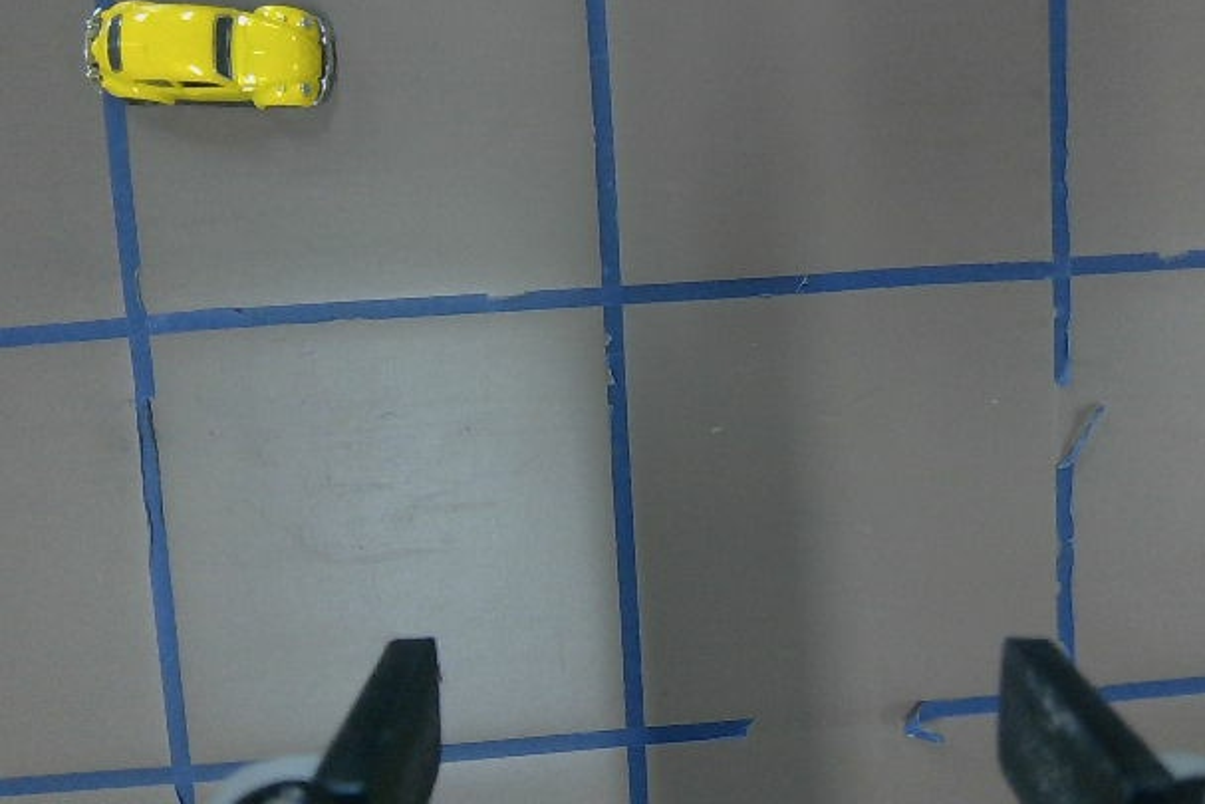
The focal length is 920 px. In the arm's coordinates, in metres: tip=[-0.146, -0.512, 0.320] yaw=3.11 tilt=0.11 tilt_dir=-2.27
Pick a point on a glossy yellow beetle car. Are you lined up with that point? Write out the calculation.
Glossy yellow beetle car: pixel (267, 58)
Where the gripper would land: (626, 425)
Error right in the image ≈ -0.167 m
Error up in the image ≈ 0.184 m
Image right, in the arm's axes = (cos(yaw), sin(yaw)) = (cos(3.11), sin(3.11)) = (-1.000, 0.032)
Image up, in the arm's axes = (-sin(yaw), cos(yaw)) = (-0.032, -1.000)
Move = error right * image right + error up * image up = -0.167 * (-1.000, 0.032) + 0.184 * (-0.032, -1.000) = (0.161, -0.189) m
Target = tip + move = (-0.146, -0.512) + (0.161, -0.189) = (0.015, -0.701) m
Distance to move = sqrt(0.161^2 + (-0.189)^2) = 0.248 m
Lined up (within 0.02 m)? 0.248 >= 0.02, so no
